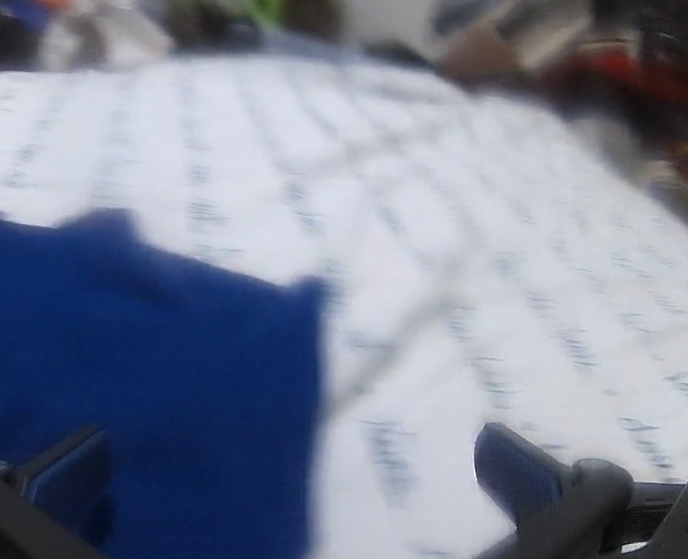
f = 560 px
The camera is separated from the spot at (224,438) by 17.5 cm.
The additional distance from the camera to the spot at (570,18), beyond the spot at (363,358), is 115.1 cm.
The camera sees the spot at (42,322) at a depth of 20.4 cm.
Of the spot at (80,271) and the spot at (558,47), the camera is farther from the spot at (558,47).
